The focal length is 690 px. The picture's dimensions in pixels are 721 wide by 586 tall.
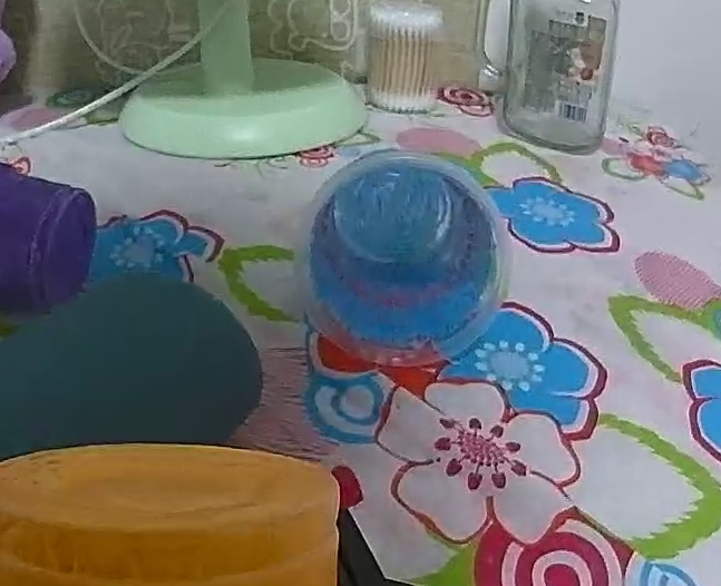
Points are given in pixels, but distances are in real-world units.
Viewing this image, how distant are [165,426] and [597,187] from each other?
339 millimetres

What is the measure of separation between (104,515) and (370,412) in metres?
0.163

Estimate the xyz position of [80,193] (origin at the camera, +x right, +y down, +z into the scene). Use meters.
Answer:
(-0.111, -0.042, 0.259)

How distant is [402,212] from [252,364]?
0.289ft

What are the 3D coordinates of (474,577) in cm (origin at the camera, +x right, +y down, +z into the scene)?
(3.6, 7.7, 18.1)

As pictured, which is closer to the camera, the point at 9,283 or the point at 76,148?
the point at 9,283

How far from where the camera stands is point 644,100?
60.0cm

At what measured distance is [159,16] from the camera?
52.8 centimetres

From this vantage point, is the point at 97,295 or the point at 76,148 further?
the point at 76,148

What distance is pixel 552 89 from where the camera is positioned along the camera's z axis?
442 millimetres

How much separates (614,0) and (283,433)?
37.1cm

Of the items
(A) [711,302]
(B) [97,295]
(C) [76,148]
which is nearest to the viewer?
(B) [97,295]

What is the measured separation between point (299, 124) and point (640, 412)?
281 mm

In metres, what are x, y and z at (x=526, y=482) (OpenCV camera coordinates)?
(0.056, 0.059, 0.213)

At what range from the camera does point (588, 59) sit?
425 millimetres

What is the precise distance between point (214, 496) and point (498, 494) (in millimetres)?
142

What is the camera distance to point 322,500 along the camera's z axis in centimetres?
8.9

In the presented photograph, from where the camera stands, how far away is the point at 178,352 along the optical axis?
181mm

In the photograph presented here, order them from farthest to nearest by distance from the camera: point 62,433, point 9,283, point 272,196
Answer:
1. point 272,196
2. point 9,283
3. point 62,433

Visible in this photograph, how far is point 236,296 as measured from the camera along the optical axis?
28.7 centimetres

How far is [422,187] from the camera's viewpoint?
0.793ft

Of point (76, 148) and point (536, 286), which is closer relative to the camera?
point (536, 286)

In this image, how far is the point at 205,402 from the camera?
0.180m
